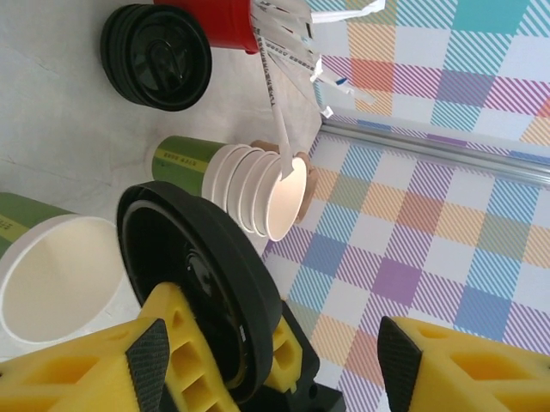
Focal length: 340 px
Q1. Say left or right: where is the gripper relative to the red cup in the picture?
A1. right

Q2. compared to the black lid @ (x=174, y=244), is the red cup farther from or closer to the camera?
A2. farther

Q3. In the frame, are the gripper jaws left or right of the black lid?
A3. right

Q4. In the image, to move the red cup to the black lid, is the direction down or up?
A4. down

